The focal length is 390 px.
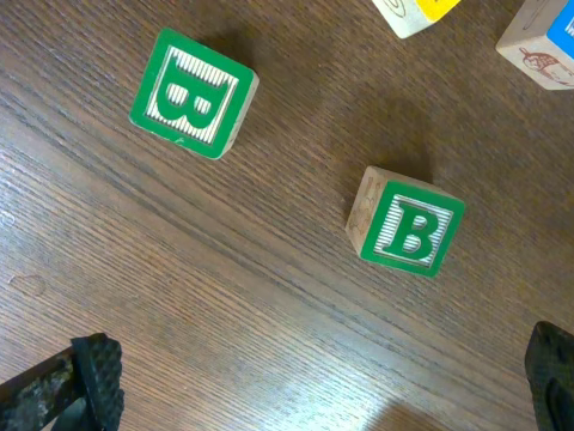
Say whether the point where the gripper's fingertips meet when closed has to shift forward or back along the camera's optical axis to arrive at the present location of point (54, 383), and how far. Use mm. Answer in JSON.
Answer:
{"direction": "back", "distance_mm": 22}

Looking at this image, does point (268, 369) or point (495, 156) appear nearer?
point (495, 156)

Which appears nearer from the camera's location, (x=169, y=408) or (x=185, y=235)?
(x=185, y=235)

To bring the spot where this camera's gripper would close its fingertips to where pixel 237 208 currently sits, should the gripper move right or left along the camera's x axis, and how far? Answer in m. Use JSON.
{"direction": "left", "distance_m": 0.025}

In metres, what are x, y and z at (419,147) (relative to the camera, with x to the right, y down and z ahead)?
(0.054, -0.027, 0.155)

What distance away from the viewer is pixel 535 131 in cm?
15.3

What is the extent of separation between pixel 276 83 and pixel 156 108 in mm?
48

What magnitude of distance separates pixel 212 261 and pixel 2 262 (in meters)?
0.09

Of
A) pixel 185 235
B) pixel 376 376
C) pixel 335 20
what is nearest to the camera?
pixel 335 20

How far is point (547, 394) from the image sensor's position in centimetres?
7.7

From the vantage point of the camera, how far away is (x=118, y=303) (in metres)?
0.17

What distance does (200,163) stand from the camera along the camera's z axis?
0.511 ft

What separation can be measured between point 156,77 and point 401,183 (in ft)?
0.27

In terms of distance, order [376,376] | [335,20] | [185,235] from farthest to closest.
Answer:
[376,376], [185,235], [335,20]

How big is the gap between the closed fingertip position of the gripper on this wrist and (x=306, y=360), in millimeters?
93

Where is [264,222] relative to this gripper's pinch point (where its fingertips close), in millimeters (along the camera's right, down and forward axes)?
(-14, -31, 67)

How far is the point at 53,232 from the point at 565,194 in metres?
0.22

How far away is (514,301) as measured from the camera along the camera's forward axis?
0.17m

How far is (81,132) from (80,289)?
66 mm

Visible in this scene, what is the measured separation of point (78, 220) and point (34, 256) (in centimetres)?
2.5

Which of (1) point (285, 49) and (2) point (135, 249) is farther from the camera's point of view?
(2) point (135, 249)

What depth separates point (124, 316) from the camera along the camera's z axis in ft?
0.57

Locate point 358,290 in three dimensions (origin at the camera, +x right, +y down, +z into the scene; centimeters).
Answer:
(3.2, 3.3, 17.1)

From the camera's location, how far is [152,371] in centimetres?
18.1

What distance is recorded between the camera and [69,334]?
0.17m

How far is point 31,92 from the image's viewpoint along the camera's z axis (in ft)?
0.48

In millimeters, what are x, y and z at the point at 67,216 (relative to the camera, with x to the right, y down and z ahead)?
(-88, 0, 161)
